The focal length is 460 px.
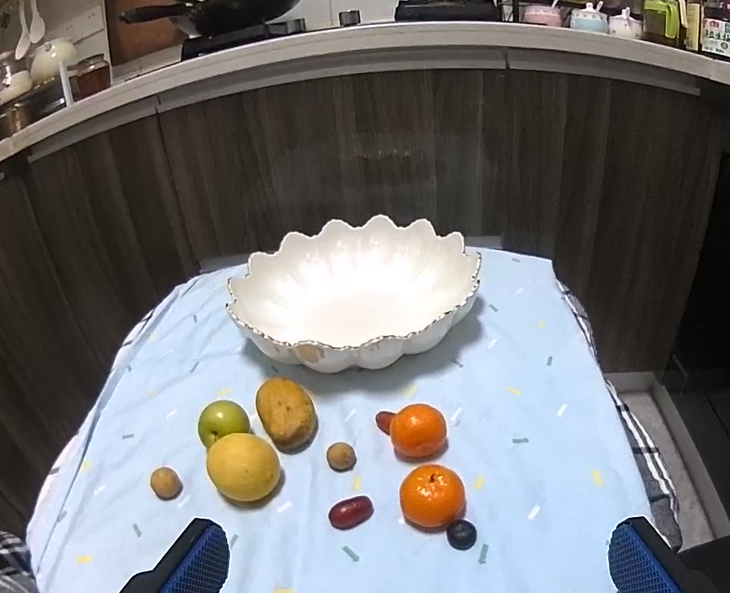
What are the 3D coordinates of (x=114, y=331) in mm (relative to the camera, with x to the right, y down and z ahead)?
(-586, 54, 974)

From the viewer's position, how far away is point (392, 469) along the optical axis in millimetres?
348

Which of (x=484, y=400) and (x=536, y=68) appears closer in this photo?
(x=484, y=400)

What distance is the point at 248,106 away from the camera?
2.338 feet

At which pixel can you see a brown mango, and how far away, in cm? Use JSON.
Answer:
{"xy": [284, 412], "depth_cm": 38.4}

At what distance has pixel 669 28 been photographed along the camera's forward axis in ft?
2.274

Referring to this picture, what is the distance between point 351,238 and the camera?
621mm

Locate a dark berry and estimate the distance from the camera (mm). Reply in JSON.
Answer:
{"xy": [461, 534], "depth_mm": 278}

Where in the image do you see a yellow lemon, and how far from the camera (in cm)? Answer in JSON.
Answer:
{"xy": [243, 468], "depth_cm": 31.7}

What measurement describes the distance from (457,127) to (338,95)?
19.5cm

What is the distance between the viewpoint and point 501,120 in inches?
27.36

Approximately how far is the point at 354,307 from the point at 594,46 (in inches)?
21.47

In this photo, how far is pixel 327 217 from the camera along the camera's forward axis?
2.668ft

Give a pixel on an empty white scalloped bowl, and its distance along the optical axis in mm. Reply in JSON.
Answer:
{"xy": [355, 309], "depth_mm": 554}

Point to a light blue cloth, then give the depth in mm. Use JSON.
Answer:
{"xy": [352, 591], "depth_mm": 259}

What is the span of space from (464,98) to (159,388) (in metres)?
0.597

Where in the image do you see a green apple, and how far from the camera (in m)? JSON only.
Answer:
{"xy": [222, 423], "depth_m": 0.370}

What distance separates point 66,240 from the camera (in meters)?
0.855

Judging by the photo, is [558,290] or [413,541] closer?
[413,541]

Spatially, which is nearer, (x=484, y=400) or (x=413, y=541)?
(x=413, y=541)

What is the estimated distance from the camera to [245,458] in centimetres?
32.1

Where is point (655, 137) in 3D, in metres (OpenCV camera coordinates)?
(0.485, -0.303, 0.662)

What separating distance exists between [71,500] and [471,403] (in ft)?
1.291
